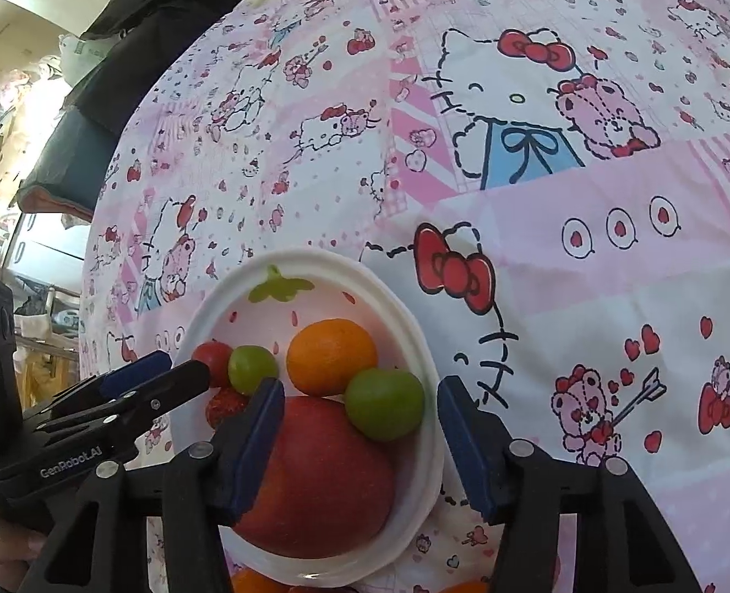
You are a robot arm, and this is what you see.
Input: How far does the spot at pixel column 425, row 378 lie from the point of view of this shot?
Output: 13.9 cm.
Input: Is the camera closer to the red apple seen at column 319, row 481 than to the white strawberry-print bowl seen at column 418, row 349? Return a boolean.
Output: True
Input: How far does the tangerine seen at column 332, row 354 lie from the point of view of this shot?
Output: 14.8 cm.
